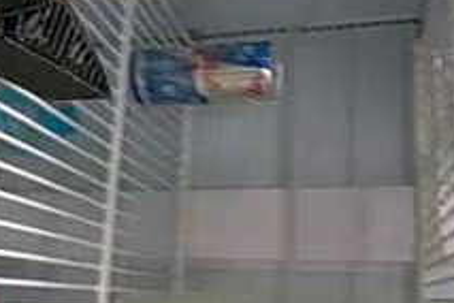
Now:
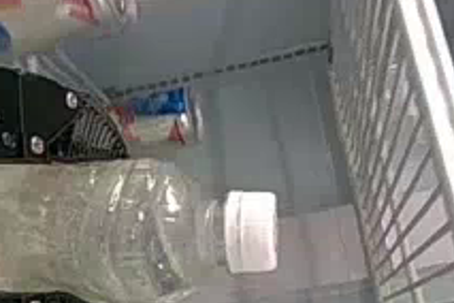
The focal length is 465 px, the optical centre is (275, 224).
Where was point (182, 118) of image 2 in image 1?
[264, 72]
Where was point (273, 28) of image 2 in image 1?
out of view
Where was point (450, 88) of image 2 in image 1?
out of view
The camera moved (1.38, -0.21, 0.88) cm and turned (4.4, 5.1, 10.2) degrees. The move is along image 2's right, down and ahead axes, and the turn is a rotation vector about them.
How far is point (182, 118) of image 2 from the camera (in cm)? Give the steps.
Match in image 1: (264, 72)
Lens distortion: small
Without the rotation = (264, 72) rotated by (-4.4, -5.1, -10.2) degrees = (200, 117)
Shift in x = 200 - 182 = 18 px
Pixels from centre = 200 - 275 = -75 px
Depth = (focal length * move right - pixels from centre * move ahead) / shift = (465 * 1.38 - (-75) * 0.88) / 18 = (641.7 - (-66)) / 18 = 707.7 / 18 = 39.3 cm
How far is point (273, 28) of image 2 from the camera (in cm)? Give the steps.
Match in image 1: out of view, so can't triangulate
Depth by eye: about 49.7 cm
